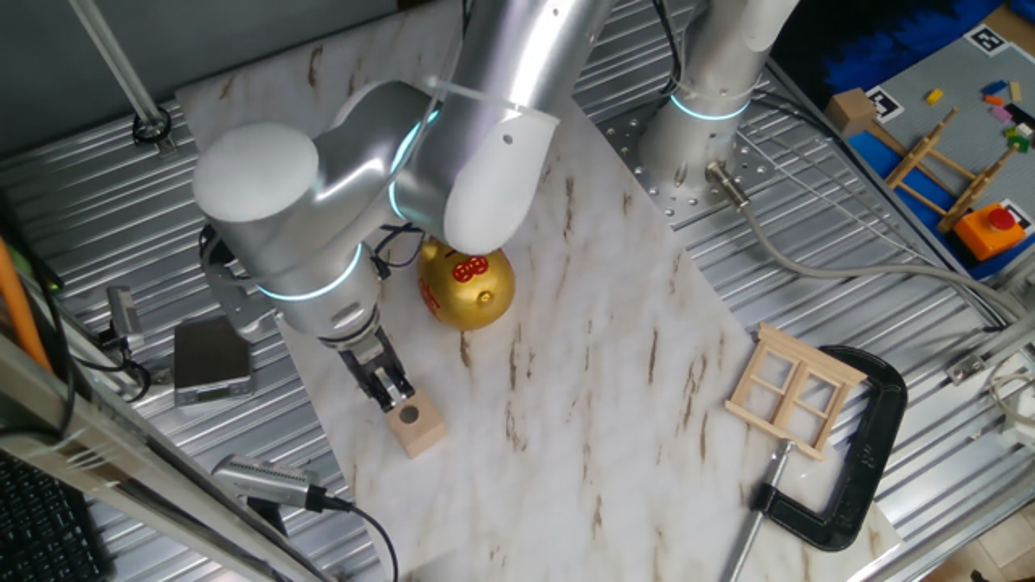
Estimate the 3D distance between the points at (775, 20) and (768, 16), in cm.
2.5
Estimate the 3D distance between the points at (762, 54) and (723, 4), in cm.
10.7
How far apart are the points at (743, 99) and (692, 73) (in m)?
0.09
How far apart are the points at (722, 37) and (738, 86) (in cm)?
8.9
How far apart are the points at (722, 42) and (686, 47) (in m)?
0.07
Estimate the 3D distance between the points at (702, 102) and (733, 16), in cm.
15.3
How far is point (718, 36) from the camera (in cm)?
95.8
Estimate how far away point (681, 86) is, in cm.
105.9
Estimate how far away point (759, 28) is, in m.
0.92
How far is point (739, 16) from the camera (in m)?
0.91
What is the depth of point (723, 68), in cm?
99.2
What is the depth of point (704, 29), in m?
0.97
